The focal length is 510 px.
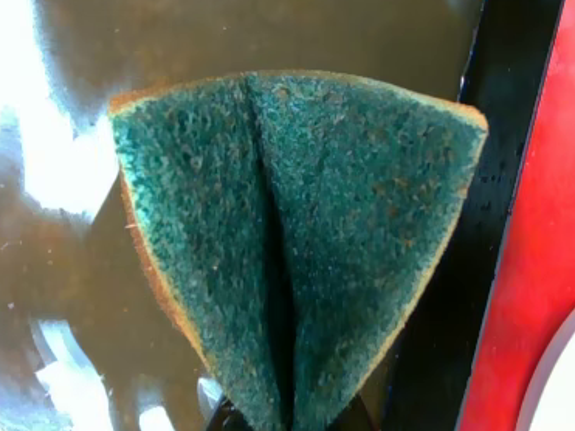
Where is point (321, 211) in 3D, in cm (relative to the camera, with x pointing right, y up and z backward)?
(0.6, 0.1, -8.1)

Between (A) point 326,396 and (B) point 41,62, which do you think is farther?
(B) point 41,62

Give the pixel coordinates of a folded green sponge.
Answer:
(293,237)

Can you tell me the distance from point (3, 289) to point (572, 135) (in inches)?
7.78

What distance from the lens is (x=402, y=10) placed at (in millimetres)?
166

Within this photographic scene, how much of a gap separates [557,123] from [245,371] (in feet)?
0.509

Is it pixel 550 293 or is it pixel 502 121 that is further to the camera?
pixel 550 293

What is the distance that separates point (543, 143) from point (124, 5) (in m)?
0.148

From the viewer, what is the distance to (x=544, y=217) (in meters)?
0.176

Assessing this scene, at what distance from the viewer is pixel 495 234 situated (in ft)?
0.457

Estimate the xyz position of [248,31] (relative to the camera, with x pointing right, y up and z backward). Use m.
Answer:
(-0.013, 0.059, -0.162)

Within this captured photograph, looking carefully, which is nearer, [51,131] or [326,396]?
[326,396]

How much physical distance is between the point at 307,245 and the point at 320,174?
0.012 meters

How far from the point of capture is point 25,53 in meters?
0.156

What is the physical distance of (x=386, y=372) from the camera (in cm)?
16.8

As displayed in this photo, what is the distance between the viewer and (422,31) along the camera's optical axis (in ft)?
0.548

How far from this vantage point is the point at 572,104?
0.576 feet

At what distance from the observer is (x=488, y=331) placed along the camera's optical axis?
17.5 centimetres
